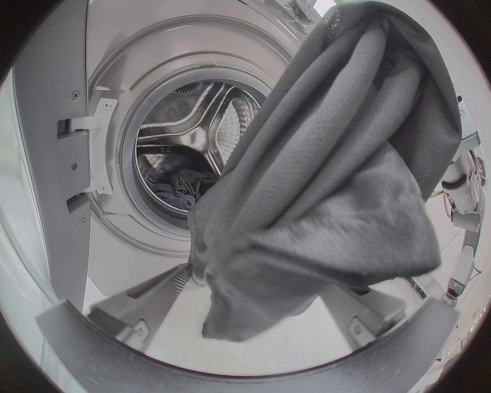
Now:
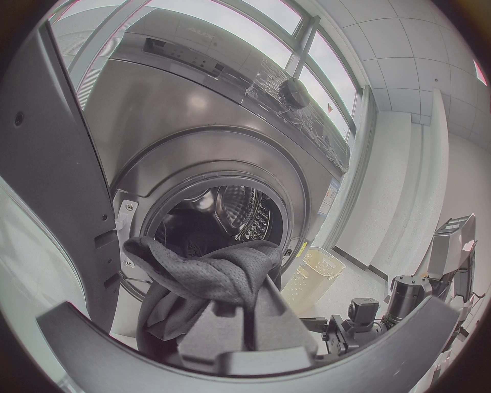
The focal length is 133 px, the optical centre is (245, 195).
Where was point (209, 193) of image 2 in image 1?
[202, 128]
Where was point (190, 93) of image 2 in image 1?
out of view
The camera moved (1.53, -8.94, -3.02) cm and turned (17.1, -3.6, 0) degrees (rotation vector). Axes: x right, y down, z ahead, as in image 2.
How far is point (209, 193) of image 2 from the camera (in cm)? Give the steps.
Match in image 1: (202, 128)
Lens distortion: too large to triangulate
Depth by eye ≈ 49.0 cm
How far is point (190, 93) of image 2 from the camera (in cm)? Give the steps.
Match in image 1: out of view, so can't triangulate
Depth by eye ≈ 14.0 cm
